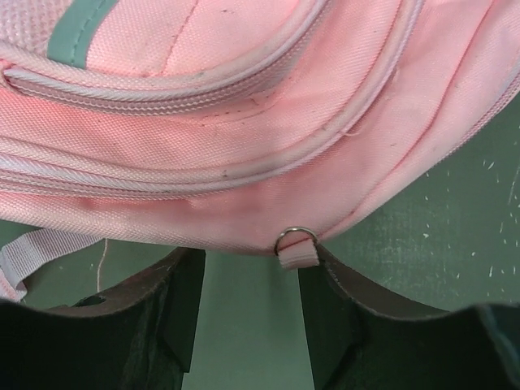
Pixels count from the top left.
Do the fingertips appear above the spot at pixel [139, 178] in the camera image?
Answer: no
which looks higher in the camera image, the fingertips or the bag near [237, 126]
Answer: the bag near [237, 126]
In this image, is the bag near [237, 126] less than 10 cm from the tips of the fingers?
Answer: yes
